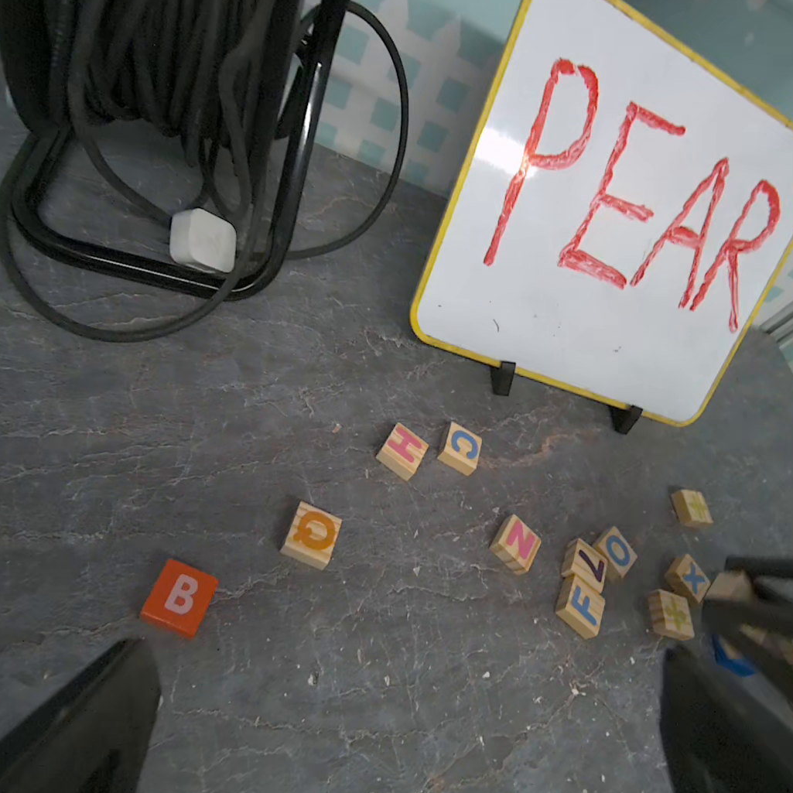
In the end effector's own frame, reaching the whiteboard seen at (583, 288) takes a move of 16.5 centimeters right, 5.5 centimeters down and 39.0 centimeters forward.
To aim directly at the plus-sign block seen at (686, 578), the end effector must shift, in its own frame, down.
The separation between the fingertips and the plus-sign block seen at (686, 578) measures 44.4 centimeters.
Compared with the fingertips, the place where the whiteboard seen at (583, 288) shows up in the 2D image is higher.
